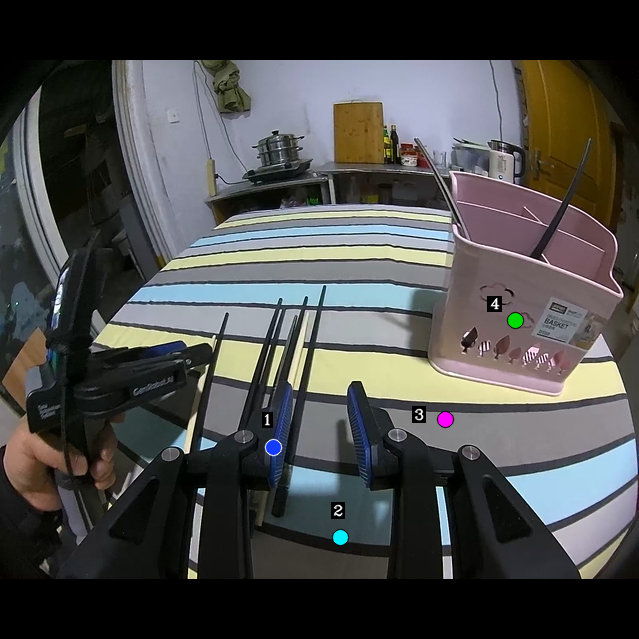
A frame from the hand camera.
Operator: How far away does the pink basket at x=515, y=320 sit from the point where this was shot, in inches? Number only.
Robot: 4.8
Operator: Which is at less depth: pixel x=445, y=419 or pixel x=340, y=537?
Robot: pixel x=340, y=537
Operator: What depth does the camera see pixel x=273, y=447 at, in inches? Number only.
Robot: 2.9
